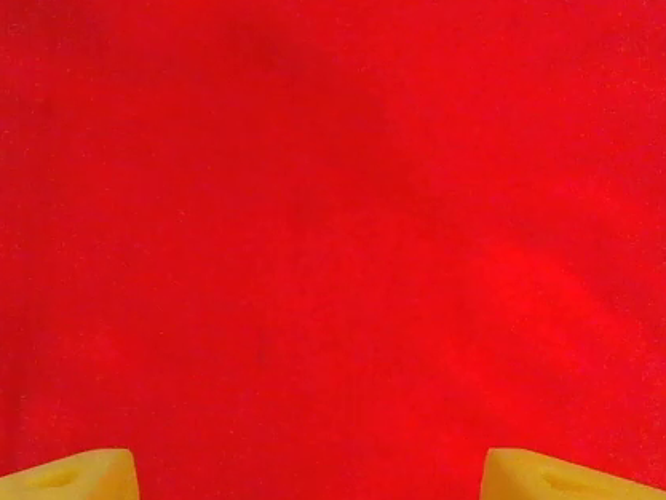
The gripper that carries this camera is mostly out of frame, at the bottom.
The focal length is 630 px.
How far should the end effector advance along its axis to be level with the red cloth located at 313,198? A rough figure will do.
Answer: 0.15 metres
